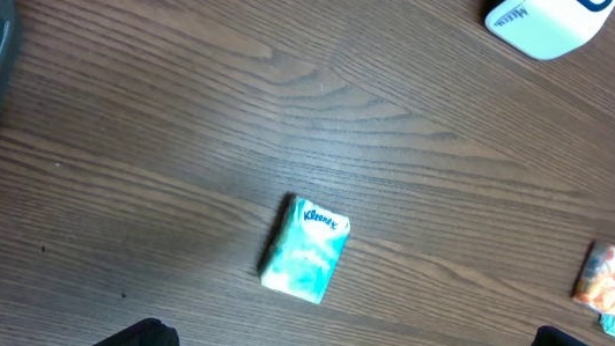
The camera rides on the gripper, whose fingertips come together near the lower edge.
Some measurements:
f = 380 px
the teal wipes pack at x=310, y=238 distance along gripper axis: 18.4 cm
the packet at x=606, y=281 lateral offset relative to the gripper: 28.9 cm right
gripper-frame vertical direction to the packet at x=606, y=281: Down
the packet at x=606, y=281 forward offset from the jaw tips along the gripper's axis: 26.8 cm
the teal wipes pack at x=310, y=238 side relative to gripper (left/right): Left
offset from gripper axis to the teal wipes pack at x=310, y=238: 3.0 cm left; 8.0 cm down
